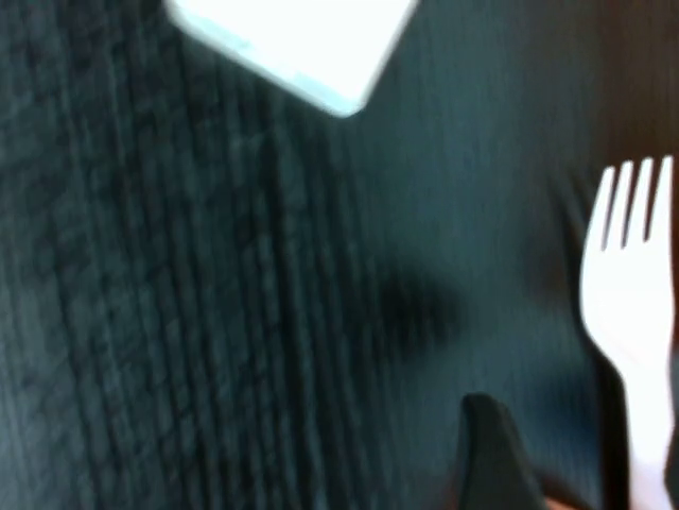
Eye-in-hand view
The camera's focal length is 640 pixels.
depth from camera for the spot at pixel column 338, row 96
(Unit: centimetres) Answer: 13.4
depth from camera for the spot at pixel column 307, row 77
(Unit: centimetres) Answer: 13.1
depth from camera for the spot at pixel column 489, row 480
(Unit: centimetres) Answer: 8.4
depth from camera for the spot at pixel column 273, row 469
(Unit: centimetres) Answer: 14.2
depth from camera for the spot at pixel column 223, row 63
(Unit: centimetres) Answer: 12.7
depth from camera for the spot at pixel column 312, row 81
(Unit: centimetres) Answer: 13.1
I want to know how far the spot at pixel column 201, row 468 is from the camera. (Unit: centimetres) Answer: 13.8
